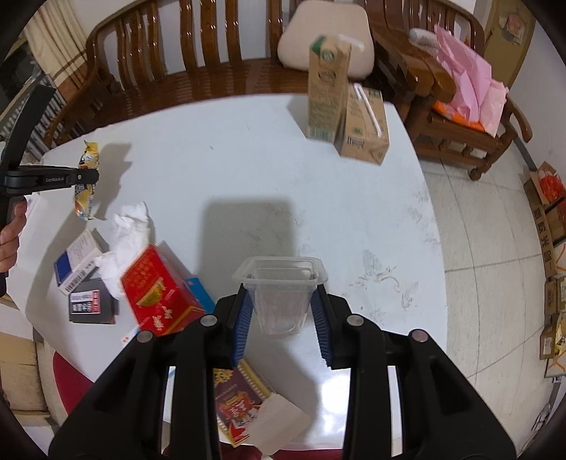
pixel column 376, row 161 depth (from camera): 0.241 m
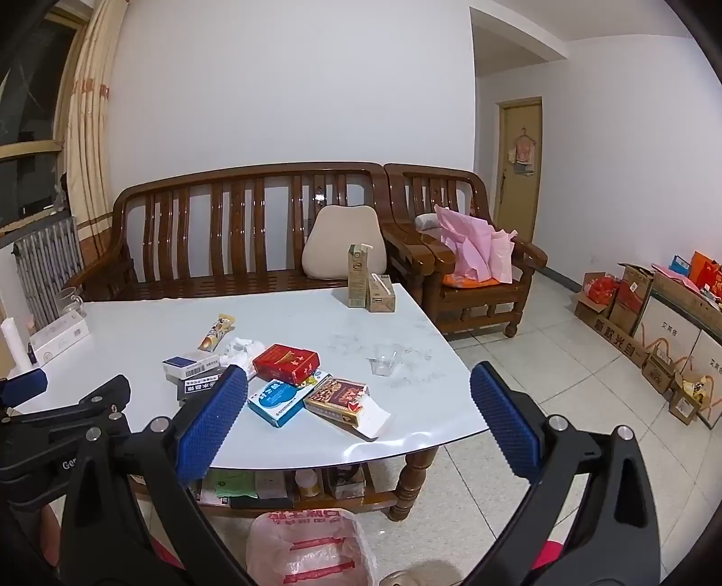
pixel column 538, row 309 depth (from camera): 1.712 m
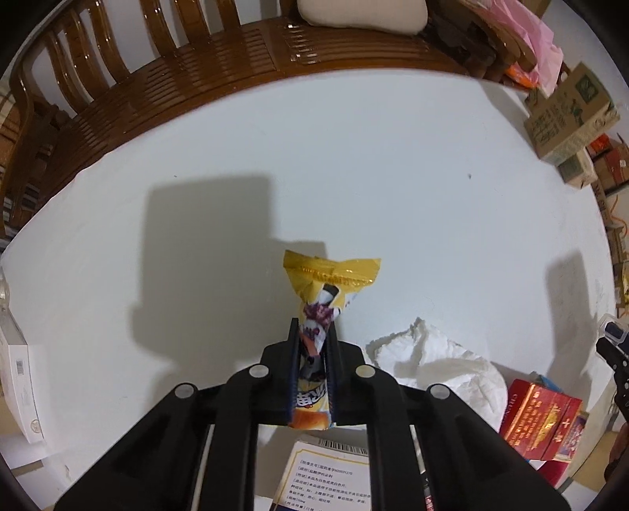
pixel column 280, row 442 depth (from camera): 0.125 m
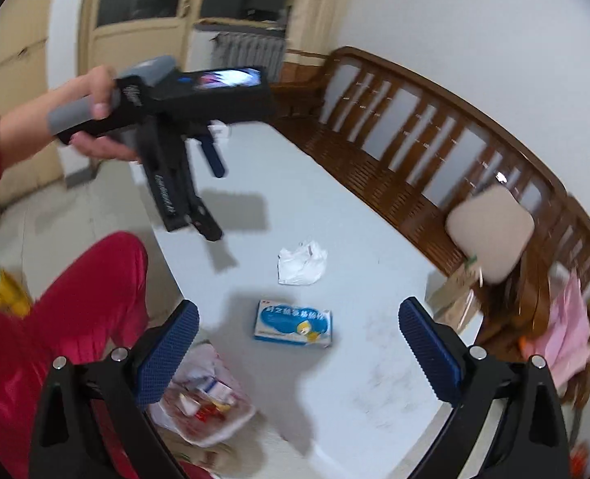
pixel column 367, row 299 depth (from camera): 0.433 m
